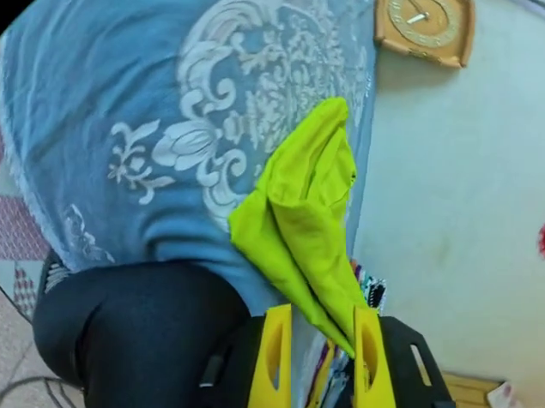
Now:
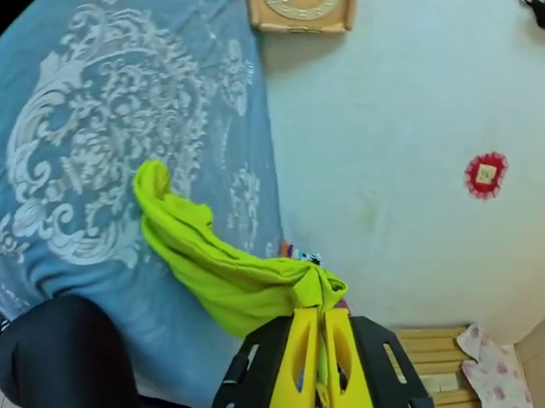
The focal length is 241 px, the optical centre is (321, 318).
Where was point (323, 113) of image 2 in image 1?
[424, 145]
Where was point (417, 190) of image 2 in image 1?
[492, 240]
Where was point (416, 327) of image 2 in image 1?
[456, 374]
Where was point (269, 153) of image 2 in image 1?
[365, 171]
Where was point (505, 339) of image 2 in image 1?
[531, 404]
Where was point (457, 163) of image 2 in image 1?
[533, 220]
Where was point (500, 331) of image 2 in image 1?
[530, 395]
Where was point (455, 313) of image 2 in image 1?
[494, 368]
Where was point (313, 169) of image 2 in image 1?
[401, 196]
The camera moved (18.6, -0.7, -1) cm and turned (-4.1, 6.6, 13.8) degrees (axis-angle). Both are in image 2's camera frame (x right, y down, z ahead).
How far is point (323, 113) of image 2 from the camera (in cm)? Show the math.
In image 1: (424, 145)
Lens distortion: too large to triangulate
Depth by eye ≈ 105.8 cm
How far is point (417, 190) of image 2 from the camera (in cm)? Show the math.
In image 1: (492, 240)
Lens distortion: too large to triangulate
Depth by eye ≈ 144.1 cm
